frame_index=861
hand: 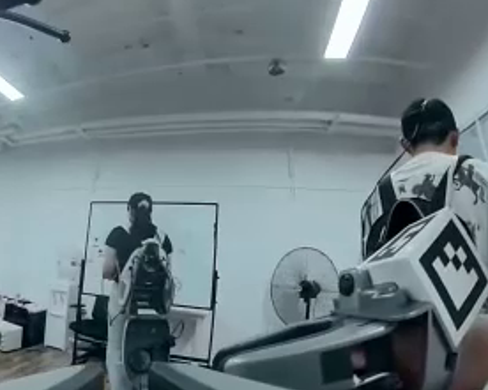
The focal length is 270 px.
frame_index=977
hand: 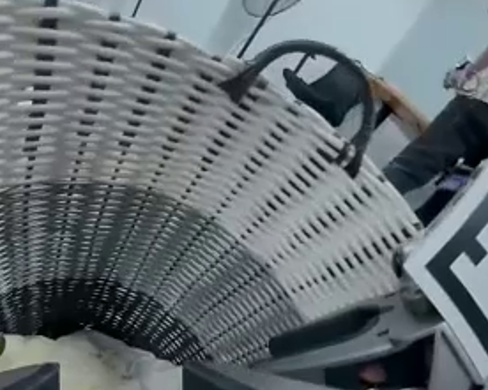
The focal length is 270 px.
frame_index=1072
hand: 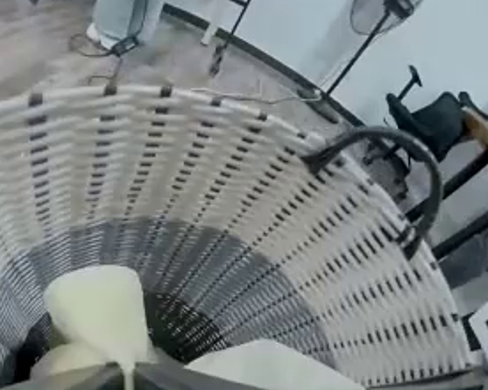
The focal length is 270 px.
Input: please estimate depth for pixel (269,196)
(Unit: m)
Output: About 0.28 m.
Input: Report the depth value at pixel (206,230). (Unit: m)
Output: About 0.29 m.
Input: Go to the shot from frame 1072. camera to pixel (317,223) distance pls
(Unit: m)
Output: About 0.28 m.
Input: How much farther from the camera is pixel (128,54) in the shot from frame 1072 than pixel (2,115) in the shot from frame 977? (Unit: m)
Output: 1.03 m.
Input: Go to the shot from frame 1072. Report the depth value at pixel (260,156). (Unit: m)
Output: About 0.25 m.
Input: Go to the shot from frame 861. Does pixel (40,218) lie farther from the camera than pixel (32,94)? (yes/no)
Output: Yes.
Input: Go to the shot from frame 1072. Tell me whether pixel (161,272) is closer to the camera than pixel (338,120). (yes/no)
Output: Yes.
